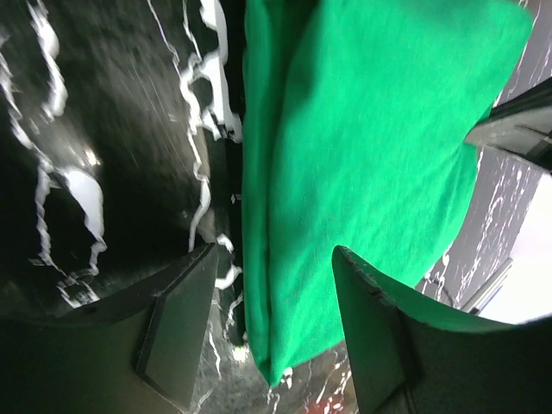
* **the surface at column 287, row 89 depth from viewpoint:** 13.2 centimetres.
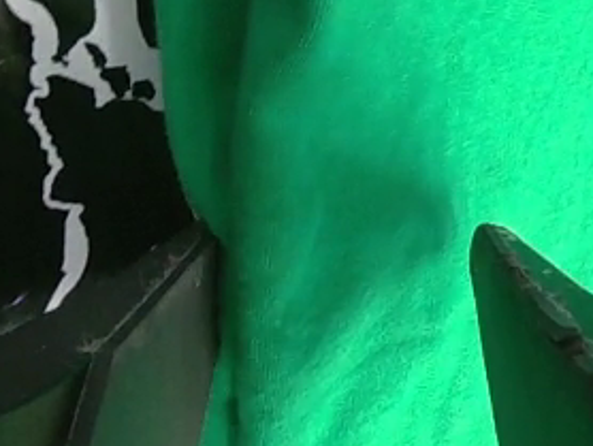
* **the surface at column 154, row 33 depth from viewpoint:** 13.0 centimetres.
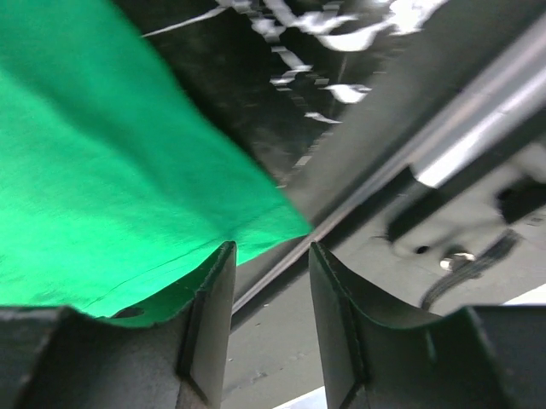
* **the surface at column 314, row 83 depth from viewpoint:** 10.6 centimetres.
